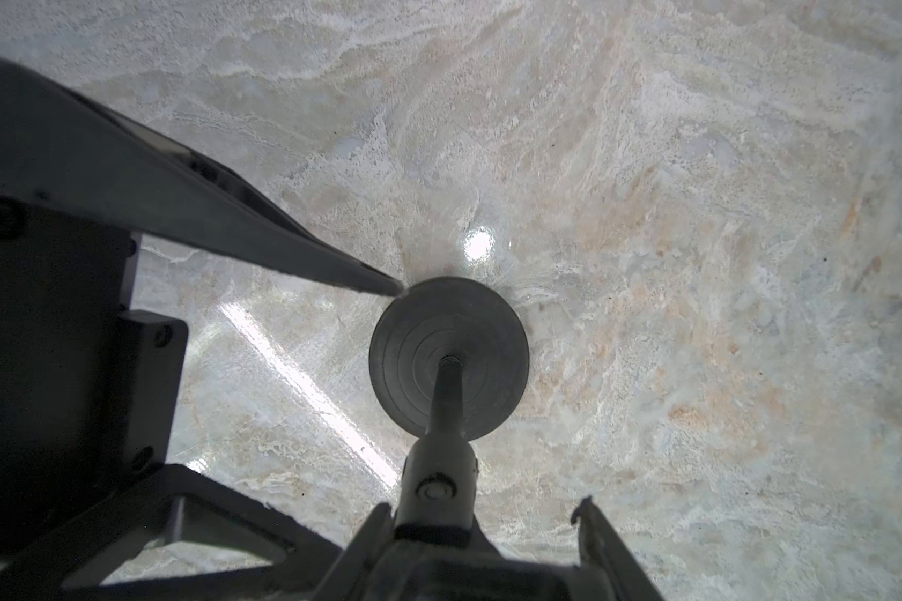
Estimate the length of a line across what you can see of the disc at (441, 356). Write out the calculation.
True span ≈ 11.1 cm
Endpoints: (369, 352), (528, 362)
Apparent span = sqrt((528 - 369)^2 + (362 - 352)^2) = 159 px
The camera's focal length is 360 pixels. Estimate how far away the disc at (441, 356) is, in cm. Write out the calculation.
Depth = focal length * true span / apparent span = 360 * 11.1 / 159 = 25.1 cm
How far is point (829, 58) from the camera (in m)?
0.256
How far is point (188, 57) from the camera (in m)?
0.225
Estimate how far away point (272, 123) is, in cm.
23.4
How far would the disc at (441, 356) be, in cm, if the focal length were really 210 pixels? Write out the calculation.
Depth = focal length * true span / apparent span = 210 * 11.1 / 159 = 14.7 cm
